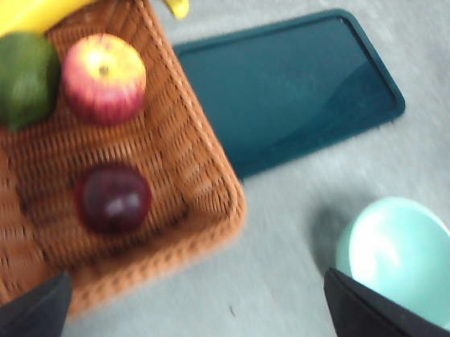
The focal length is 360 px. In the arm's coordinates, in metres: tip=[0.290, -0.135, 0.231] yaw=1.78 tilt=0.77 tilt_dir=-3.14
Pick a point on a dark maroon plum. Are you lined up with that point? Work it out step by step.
Dark maroon plum: pixel (111, 198)
Where the gripper would land if lowered straight down: (154, 319)
Error right in the image: about -0.040 m
Error up in the image: about 0.080 m
Image right, in the arm's axes = (cos(yaw), sin(yaw)) = (cos(1.78), sin(1.78)) = (-0.208, 0.978)
Image up, in the arm's axes = (-sin(yaw), cos(yaw)) = (-0.978, -0.208)
Move = error right * image right + error up * image up = -0.040 * (-0.208, 0.978) + 0.080 * (-0.978, -0.208) = (-0.070, -0.056) m
New position = tip + move = (0.290, -0.135) + (-0.070, -0.056) = (0.220, -0.191) m
Length of the move = sqrt((-0.070)^2 + (-0.056)^2) = 0.090 m
Lined up (within 0.02 m)? 0.090 >= 0.02, so no
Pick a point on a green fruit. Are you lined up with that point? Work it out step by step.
Green fruit: pixel (21, 79)
Where the gripper would land if lowered straight down: (154, 319)
Error right in the image: about -0.117 m
Error up in the image: about 0.173 m
Image right, in the arm's axes = (cos(yaw), sin(yaw)) = (cos(1.78), sin(1.78)) = (-0.208, 0.978)
Image up, in the arm's axes = (-sin(yaw), cos(yaw)) = (-0.978, -0.208)
Move = error right * image right + error up * image up = -0.117 * (-0.208, 0.978) + 0.173 * (-0.978, -0.208) = (-0.145, -0.150) m
New position = tip + move = (0.290, -0.135) + (-0.145, -0.150) = (0.145, -0.285) m
Length of the move = sqrt((-0.145)^2 + (-0.150)^2) = 0.209 m
Lined up (within 0.02 m)? 0.209 >= 0.02, so no
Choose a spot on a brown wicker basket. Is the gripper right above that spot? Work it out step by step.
Brown wicker basket: pixel (201, 160)
Where the gripper would land if lowered straight down: (154, 319)
Error right in the image: about 0.031 m
Error up in the image: about 0.126 m
Image right, in the arm's axes = (cos(yaw), sin(yaw)) = (cos(1.78), sin(1.78)) = (-0.208, 0.978)
Image up, in the arm's axes = (-sin(yaw), cos(yaw)) = (-0.978, -0.208)
Move = error right * image right + error up * image up = 0.031 * (-0.208, 0.978) + 0.126 * (-0.978, -0.208) = (-0.130, 0.004) m
New position = tip + move = (0.290, -0.135) + (-0.130, 0.004) = (0.160, -0.131) m
Length of the move = sqrt((-0.130)^2 + 0.004^2) = 0.130 m
Lined up (within 0.02 m)? 0.130 >= 0.02, so no
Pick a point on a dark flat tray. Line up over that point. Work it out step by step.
Dark flat tray: pixel (285, 84)
Where the gripper would land if lowered straight down: (154, 319)
Error right in the image: about 0.139 m
Error up in the image: about 0.256 m
Image right, in the arm's axes = (cos(yaw), sin(yaw)) = (cos(1.78), sin(1.78)) = (-0.208, 0.978)
Image up, in the arm's axes = (-sin(yaw), cos(yaw)) = (-0.978, -0.208)
Move = error right * image right + error up * image up = 0.139 * (-0.208, 0.978) + 0.256 * (-0.978, -0.208) = (-0.279, 0.083) m
New position = tip + move = (0.290, -0.135) + (-0.279, 0.083) = (0.011, -0.052) m
Length of the move = sqrt((-0.279)^2 + 0.083^2) = 0.291 m
Lined up before the move (within 0.02 m)? 0.291 >= 0.02, so no
